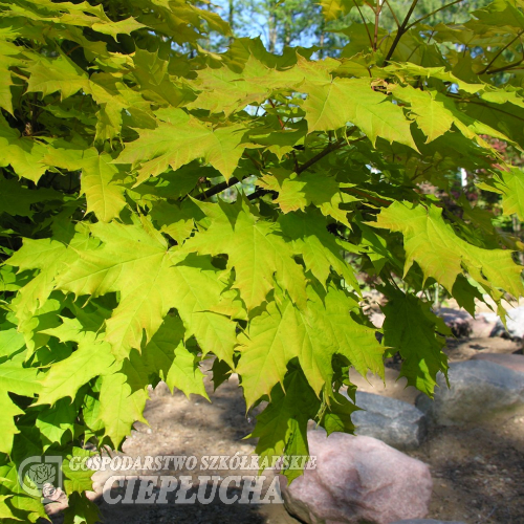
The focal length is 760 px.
Q: I need to know: is the tree branch at <297, 171> over 2000 millimetres from the camera?
A. Yes
B. No
A: B.
Q: What's the camera depth reading for the spot at pixel <171, 117>?
A. 3319 millimetres
B. 1568 millimetres
C. 7026 millimetres
D. 741 millimetres
A: D.
Q: Can you tell me whether the spot at pixel <28, 415> or the green maple leaf at <149, 287> is closer to the camera?
A. the green maple leaf at <149, 287>
B. the spot at pixel <28, 415>
A: A.
